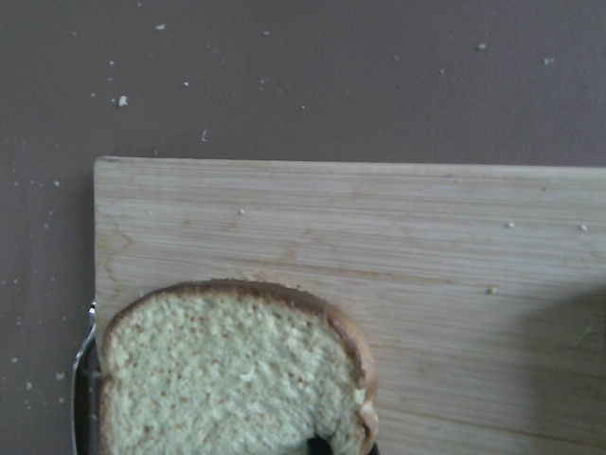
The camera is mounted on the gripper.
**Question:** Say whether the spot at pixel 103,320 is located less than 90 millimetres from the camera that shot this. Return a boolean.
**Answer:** False

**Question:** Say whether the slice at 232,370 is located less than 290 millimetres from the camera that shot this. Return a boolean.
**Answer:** True

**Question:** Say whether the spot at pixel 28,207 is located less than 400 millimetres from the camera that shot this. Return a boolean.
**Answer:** True

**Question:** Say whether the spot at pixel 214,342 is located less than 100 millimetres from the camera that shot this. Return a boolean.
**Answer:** False

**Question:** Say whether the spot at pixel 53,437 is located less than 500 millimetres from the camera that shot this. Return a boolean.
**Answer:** True

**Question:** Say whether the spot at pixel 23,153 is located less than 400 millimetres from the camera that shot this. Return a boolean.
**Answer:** True

